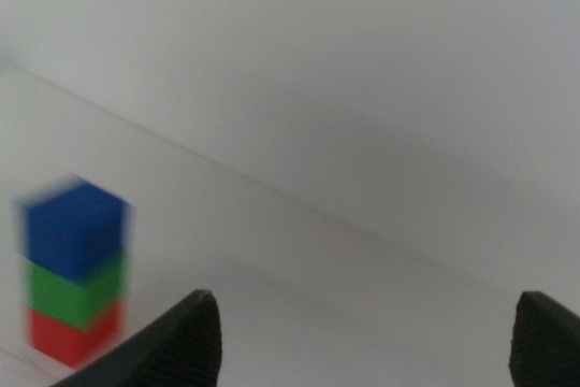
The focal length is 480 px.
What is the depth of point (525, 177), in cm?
57.1
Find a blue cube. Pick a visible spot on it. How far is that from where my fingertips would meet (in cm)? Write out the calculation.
Where the fingertips would meet: pixel (370, 323), depth ~ 11.9 cm
Blue cube: pixel (73, 230), depth ~ 32.2 cm
Ahead = object depth - fingertip depth = 32.2 - 11.9 = 20.3 cm
Right of the fingertips ~ -18.5 cm
Down from the fingertips ~ -0.7 cm
Straight-line distance = sqrt(ahead**2 + right**2 + down**2) = sqrt(20.3**2 + (-18.5)**2 + (-0.7)**2) = 27.5 cm
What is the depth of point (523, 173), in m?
0.57
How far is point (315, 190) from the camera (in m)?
0.68
